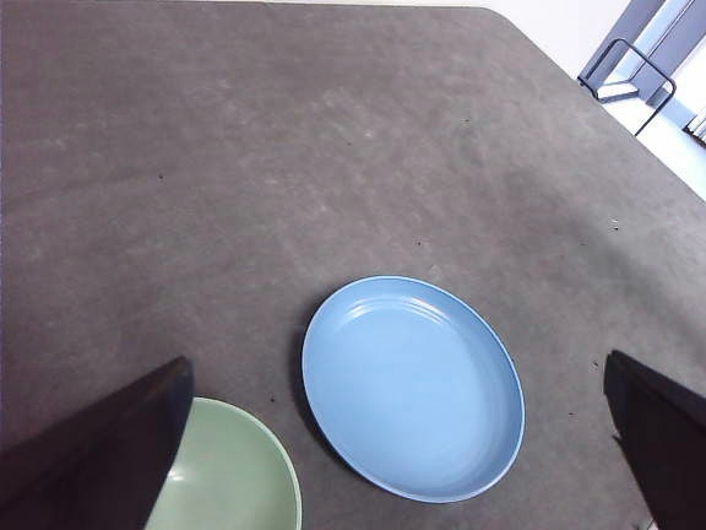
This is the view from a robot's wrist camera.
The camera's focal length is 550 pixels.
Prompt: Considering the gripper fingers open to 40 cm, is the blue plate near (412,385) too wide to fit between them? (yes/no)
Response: No.

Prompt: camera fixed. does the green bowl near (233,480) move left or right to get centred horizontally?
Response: Right.

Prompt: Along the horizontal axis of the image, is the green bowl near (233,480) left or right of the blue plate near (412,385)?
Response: Left.

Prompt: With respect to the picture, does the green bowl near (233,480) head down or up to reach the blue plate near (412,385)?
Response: Up.

